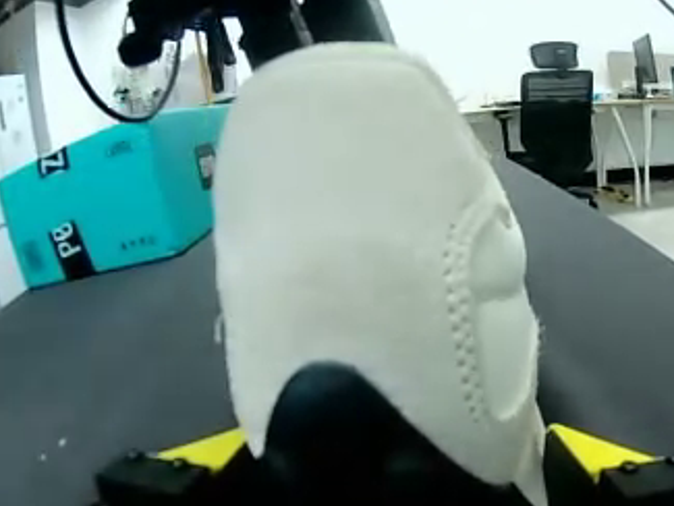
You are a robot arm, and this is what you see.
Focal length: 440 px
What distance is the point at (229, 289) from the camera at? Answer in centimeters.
The point at (229, 289) sits about 8.7 centimeters away.
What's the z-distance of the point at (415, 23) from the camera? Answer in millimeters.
Around 2923 millimeters.
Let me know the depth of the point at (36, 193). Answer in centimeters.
I'd say 44.6 centimeters.
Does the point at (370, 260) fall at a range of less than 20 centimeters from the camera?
Yes
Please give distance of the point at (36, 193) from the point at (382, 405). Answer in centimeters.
54.5 centimeters
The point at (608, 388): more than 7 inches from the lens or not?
No
